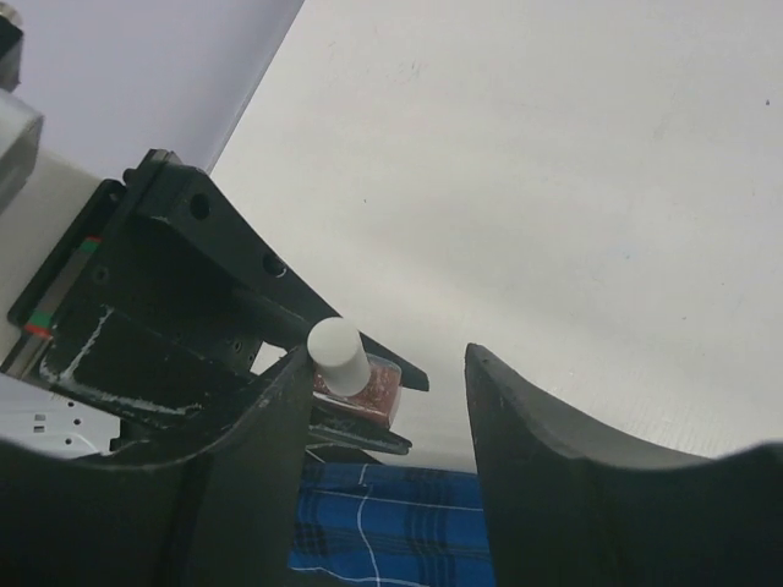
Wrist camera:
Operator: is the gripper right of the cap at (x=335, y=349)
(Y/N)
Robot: Y.
